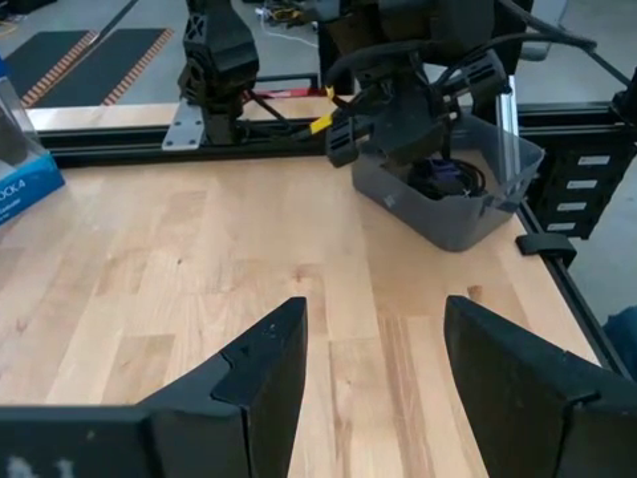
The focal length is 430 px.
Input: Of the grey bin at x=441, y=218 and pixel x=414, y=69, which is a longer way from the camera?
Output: The grey bin at x=441, y=218.
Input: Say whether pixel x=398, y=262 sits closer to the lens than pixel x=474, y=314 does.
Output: No.
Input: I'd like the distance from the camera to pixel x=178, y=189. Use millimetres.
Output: About 558 mm.
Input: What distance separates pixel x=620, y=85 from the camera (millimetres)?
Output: About 2690 mm.
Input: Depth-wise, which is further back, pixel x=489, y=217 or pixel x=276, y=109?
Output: Pixel x=276, y=109.
